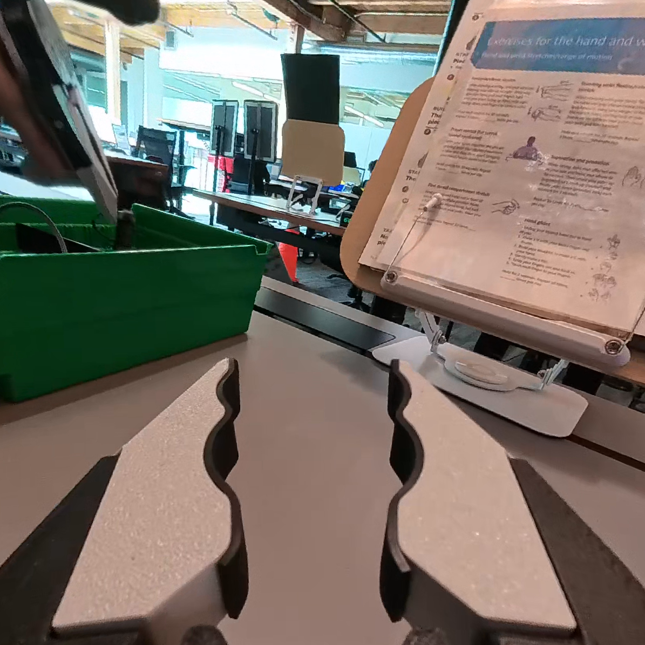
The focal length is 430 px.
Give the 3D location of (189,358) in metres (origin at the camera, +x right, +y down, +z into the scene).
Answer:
(-0.128, 0.038, 0.416)

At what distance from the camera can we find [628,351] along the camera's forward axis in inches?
13.57

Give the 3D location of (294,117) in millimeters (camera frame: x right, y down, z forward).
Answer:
(-126, -857, 2088)

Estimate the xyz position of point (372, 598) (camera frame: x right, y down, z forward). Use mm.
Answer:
(24, 135, 191)

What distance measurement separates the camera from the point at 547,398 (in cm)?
49.3

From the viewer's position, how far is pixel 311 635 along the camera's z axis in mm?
168

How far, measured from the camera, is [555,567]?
6.4 centimetres

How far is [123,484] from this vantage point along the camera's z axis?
79 millimetres

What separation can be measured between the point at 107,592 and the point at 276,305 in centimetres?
59.5

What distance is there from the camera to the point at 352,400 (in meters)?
0.40

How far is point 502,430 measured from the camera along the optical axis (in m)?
0.40

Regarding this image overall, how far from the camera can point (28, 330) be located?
0.907 feet

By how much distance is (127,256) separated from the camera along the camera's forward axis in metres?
0.32

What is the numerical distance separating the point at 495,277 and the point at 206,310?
10.55 inches

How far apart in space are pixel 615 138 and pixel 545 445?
0.27 metres
